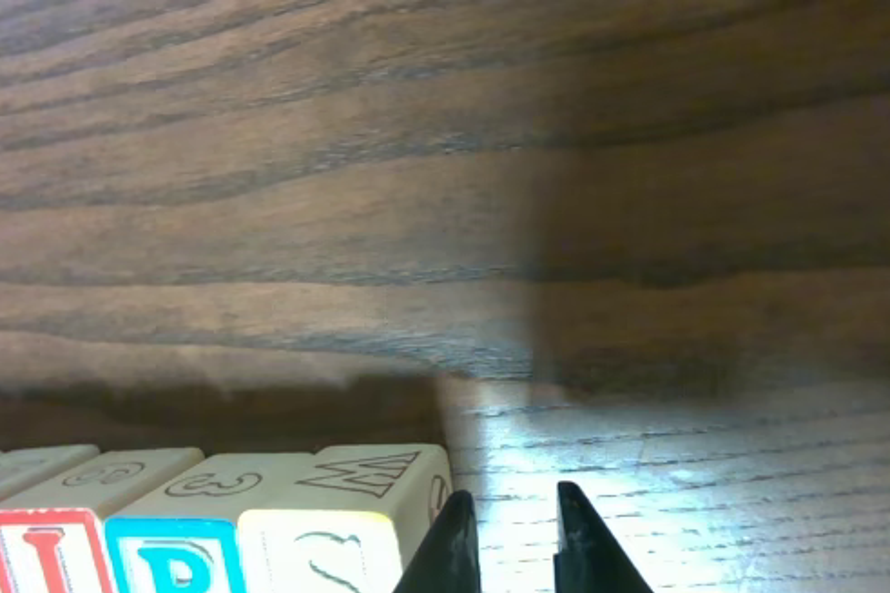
How far across, left or right, is the block at (x=42, y=524) from the jaws?
a: right: 8.9 cm
b: left: 8.9 cm

b

Can you tell me the distance from the gripper's fingers to the cube at (x=332, y=535)?
a: 1.4 cm
b: 2.9 cm

b

what is distance of the block at (x=42, y=524) to the camera
a: 11.4 cm
b: 50.6 cm
c: 24.0 cm
d: 106.7 cm

a

